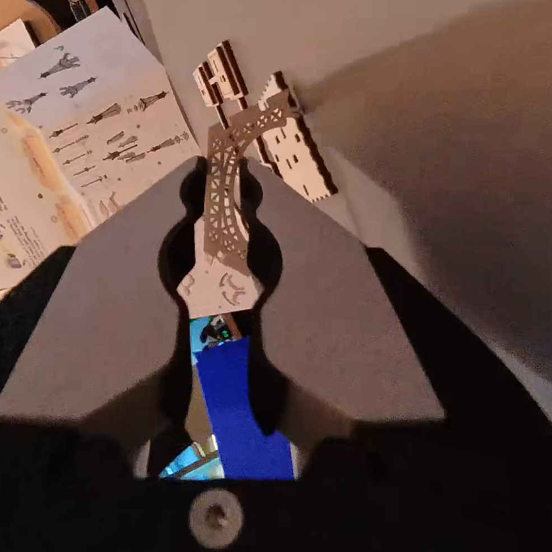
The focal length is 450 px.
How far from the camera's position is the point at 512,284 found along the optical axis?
0.096 meters

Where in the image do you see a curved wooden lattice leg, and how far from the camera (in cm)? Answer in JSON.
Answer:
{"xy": [226, 196], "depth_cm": 14.4}

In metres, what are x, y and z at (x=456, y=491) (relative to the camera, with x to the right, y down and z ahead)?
(0.022, 0.026, 0.064)

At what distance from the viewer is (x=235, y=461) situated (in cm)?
37.9

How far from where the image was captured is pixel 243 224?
0.467 ft

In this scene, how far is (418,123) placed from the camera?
9.5 centimetres

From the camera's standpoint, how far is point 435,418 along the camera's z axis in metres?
0.071

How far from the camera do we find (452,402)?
0.242 ft

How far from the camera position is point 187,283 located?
504mm

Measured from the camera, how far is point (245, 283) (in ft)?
1.573

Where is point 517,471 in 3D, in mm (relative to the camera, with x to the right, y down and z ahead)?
(30, 24, 67)
